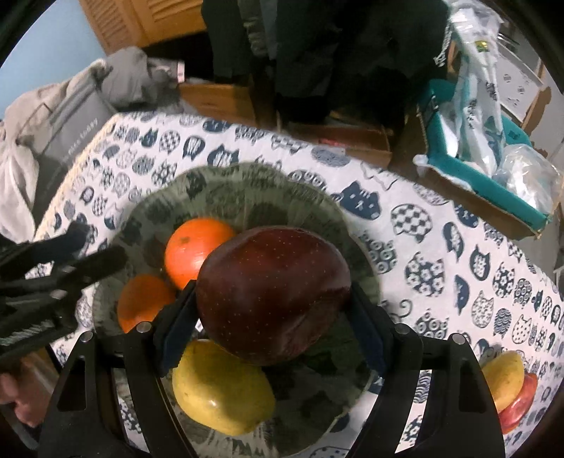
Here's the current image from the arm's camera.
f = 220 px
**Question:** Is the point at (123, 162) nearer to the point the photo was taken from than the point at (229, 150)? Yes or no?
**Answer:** No.

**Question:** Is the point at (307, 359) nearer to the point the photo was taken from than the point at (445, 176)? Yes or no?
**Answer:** Yes.

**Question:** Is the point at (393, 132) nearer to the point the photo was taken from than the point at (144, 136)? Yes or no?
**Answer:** No.

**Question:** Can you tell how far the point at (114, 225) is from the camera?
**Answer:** Estimated at 0.242 m.

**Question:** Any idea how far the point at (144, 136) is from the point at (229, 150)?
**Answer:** They're about 0.172 m apart.

